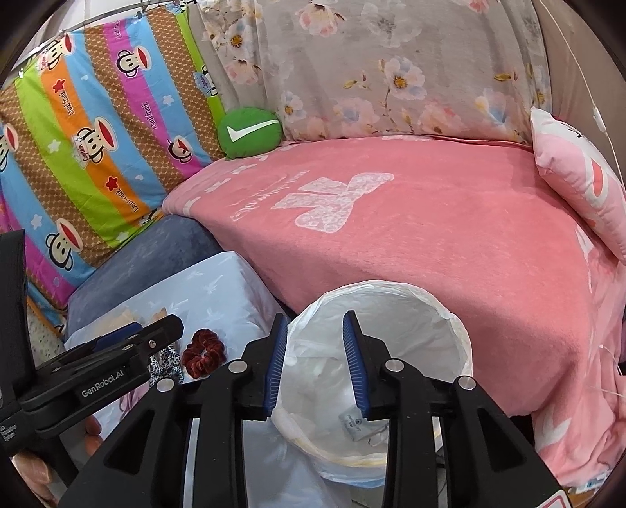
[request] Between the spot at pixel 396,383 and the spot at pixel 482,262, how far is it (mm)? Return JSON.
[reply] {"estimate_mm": 304}
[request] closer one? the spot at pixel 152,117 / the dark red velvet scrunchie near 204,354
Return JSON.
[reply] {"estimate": "dark red velvet scrunchie near 204,354"}
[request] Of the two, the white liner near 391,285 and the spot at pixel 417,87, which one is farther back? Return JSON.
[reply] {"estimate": "spot at pixel 417,87"}
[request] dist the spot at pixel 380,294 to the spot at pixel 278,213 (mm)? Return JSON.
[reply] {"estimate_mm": 291}
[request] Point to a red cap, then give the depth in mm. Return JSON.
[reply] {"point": null, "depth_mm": null}
